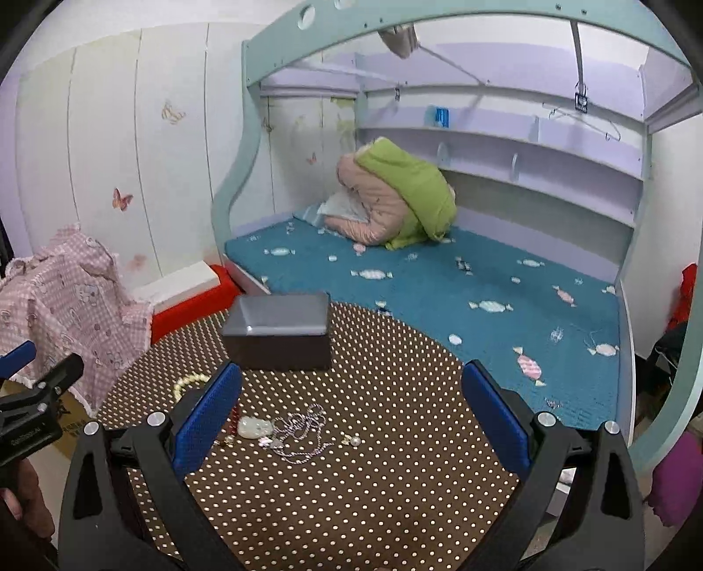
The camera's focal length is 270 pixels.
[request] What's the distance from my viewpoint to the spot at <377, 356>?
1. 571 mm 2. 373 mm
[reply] 2. 373 mm
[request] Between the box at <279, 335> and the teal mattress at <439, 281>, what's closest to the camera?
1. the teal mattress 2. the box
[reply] 2. the box
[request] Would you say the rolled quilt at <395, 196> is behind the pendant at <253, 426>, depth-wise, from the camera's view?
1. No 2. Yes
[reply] 2. Yes
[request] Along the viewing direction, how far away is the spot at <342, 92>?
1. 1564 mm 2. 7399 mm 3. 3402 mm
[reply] 1. 1564 mm
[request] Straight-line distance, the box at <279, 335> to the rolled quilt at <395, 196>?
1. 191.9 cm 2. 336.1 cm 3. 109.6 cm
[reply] 3. 109.6 cm
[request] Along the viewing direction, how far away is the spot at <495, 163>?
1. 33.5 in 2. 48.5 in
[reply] 2. 48.5 in
